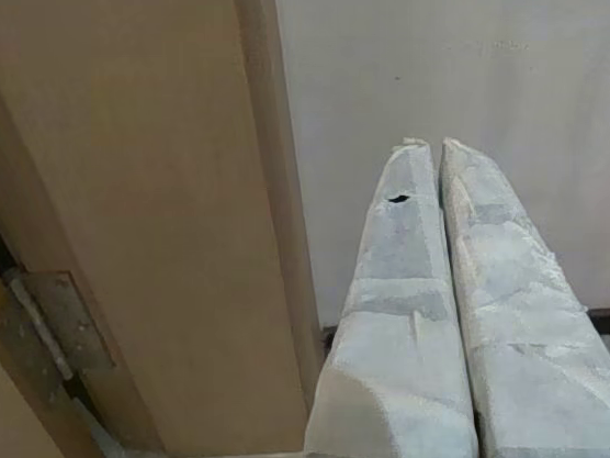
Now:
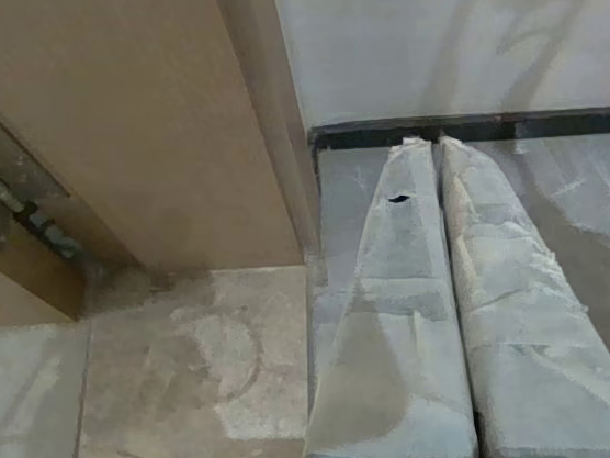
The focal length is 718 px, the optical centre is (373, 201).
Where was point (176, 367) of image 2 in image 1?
out of view
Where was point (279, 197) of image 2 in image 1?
[295, 366]
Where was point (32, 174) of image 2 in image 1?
[89, 339]
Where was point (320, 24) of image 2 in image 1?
[334, 229]
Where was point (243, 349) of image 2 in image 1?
out of view
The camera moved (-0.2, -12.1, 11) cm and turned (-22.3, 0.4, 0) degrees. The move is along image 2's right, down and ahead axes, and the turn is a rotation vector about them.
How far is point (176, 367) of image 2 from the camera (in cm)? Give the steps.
In image 1: out of view, so can't triangulate
Depth: about 76.3 cm
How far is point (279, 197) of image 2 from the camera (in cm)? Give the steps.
In image 1: (295, 366)
Lens distortion: small
Corrected for the turn = (295, 366) rotated by (22.3, -0.4, 0) degrees = (291, 83)
Shift in y = 83 - 197 = -114 px
Pixels from centre = 83 - 201 = -118 px
Depth = (focal length * move down - pixels from centre * move ahead) / shift = (718 * (-12.1) - (-118) * 11) / (-114) = (-8687.8 - (-1298)) / (-114) = -7389.8 / (-114) = 64.8 cm
